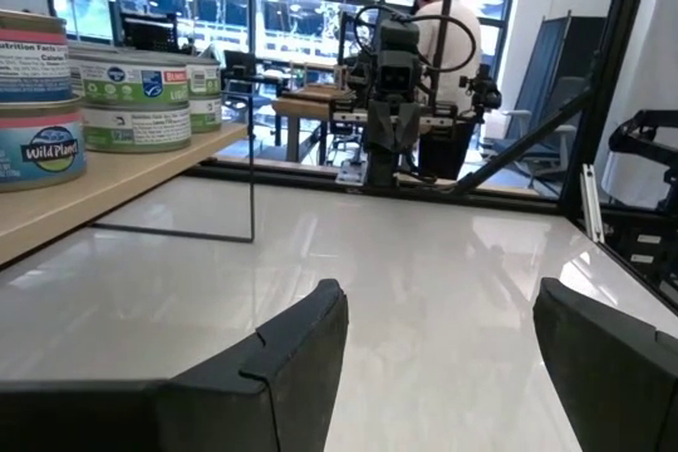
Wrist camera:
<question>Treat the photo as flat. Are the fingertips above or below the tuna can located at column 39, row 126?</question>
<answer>below</answer>
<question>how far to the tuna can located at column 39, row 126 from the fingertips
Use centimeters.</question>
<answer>approx. 39 cm</answer>
